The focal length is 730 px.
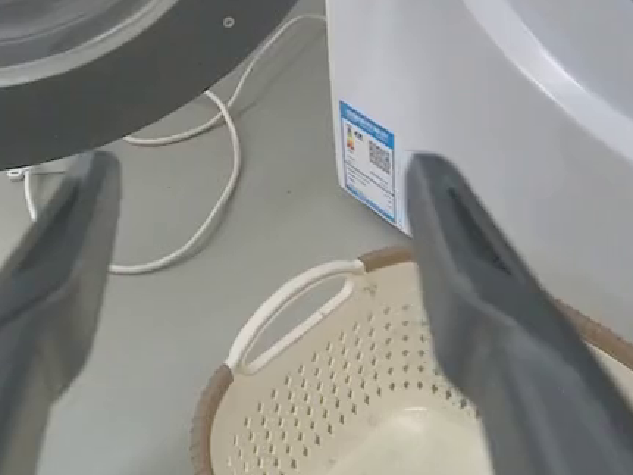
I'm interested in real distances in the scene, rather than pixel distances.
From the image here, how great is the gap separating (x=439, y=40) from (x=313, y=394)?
26.9 cm

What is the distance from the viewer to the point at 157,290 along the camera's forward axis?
2.313 feet

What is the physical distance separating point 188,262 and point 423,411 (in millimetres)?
272

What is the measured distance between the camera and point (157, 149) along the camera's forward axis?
85.6 cm

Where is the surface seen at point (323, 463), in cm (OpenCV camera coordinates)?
(0.3, 16.8, 56.8)

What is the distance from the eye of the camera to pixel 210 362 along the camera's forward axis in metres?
0.65

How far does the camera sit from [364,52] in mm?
582

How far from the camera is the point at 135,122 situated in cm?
45.0

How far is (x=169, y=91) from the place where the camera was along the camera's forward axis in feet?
1.46

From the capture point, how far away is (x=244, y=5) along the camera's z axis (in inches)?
16.86

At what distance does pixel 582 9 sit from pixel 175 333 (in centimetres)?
43.8

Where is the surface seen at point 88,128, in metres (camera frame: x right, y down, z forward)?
(-0.144, -0.068, 0.439)

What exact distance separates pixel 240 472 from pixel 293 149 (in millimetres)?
432

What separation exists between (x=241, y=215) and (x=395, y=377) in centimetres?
26.3

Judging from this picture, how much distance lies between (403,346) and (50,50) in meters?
0.34

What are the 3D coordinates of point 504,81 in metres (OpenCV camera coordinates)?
(0.124, -0.104, 0.481)

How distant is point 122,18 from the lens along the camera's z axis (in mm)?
402

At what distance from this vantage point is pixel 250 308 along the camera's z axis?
26.85 inches
